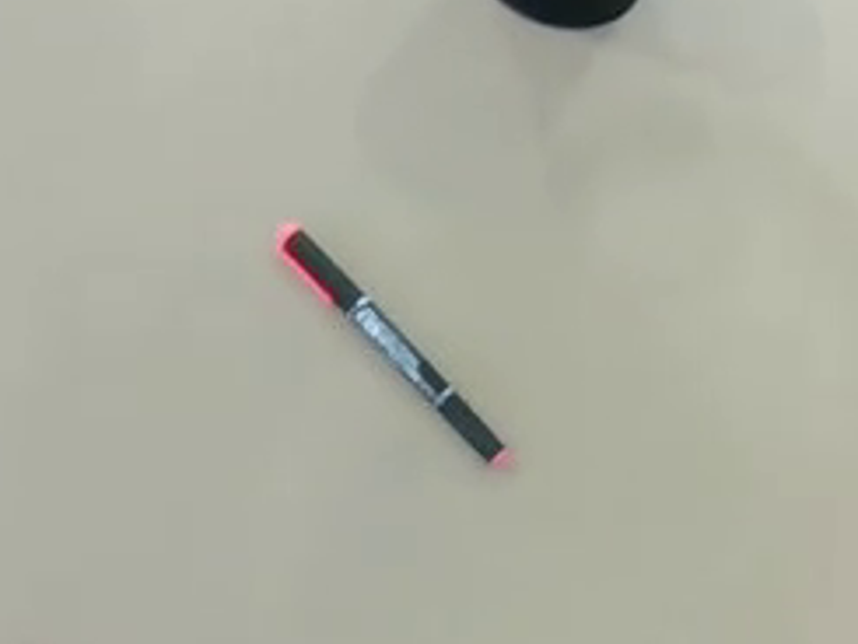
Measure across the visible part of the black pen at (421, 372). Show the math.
Physical size ~ 13.7 cm
Edges: (280, 231), (510, 461)
Size in the image = sqrt((510 - 280)**2 + (461 - 231)**2) = 325 px
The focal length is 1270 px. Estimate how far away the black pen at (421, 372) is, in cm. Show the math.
Depth = focal length * physical size / size in the image = 1270 * 13.7 / 325 = 53.5 cm
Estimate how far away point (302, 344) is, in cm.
52.5
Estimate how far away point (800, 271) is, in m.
0.525
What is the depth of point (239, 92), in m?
0.562
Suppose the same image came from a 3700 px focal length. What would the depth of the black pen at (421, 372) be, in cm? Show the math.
Depth = focal length * physical size / size in the image = 3700 * 13.7 / 325 = 156.0 cm
